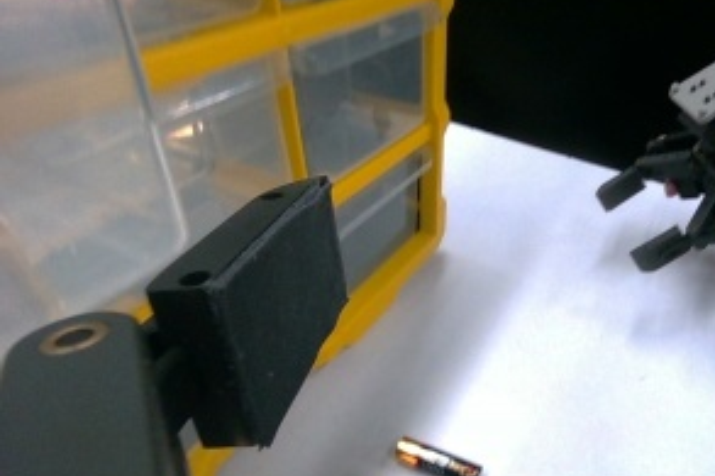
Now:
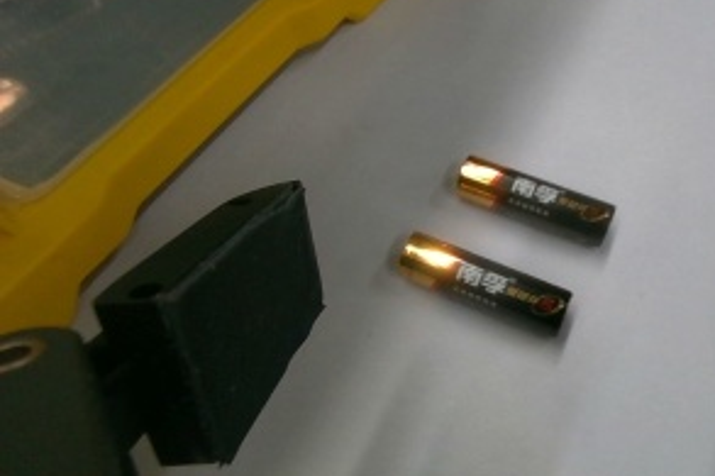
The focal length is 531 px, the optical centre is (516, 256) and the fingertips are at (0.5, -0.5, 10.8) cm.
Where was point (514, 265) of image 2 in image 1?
out of view
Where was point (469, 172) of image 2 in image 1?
[402, 446]
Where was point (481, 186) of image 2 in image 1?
[408, 455]
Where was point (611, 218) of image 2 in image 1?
[479, 474]
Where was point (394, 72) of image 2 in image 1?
[367, 379]
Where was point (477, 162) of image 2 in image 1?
[407, 440]
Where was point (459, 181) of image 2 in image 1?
[396, 452]
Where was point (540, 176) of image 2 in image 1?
[441, 449]
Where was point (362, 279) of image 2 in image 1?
out of view
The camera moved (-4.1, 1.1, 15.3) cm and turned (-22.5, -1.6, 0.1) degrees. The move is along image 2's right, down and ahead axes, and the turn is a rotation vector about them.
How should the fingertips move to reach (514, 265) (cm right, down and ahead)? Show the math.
In image 1: out of view, so can't triangulate
Depth: about 16.3 cm
Right of the camera = (x - centre x) * depth / focal length = (514 - 516) * 16.3 / 531 = -0.1 cm
Down from the camera = (y - centre y) * depth / focal length = (265 - 256) * 16.3 / 531 = 0.3 cm
Offset = (right, down, depth) - fingertips = (-0.1, 0.3, 16.3) - (0.5, -0.5, 10.8) = (-0.6, 0.8, 5.5) cm
Would the fingertips close on that exact spot? no
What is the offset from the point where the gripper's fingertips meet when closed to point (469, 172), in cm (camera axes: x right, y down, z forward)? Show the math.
In image 1: (402, 446)
Lens distortion: small
Corrected for the turn = (402, 446) rotated by (22.5, 1.6, -0.1) degrees = (424, 230)
Shift in y = 230 - 172 = 58 px
Pixels from centre = 230 - 256 = -26 px
Depth = (focal length * move down - pixels from centre * move ahead) / shift = (531 * 1.1 - (-26) * 15.3) / 58 = (584.1 - (-397.8)) / 58 = 981.9 / 58 = 16.9 cm
Right of the camera = (x - centre x) * depth / focal length = (469 - 516) * 16.9 / 531 = -1.5 cm
Down from the camera = (y - centre y) * depth / focal length = (172 - 256) * 16.9 / 531 = -2.7 cm
Offset = (right, down, depth) - fingertips = (-1.5, -2.7, 16.9) - (0.5, -0.5, 10.8) = (-2.0, -2.2, 6.1) cm
Would the fingertips close on that exact spot? no
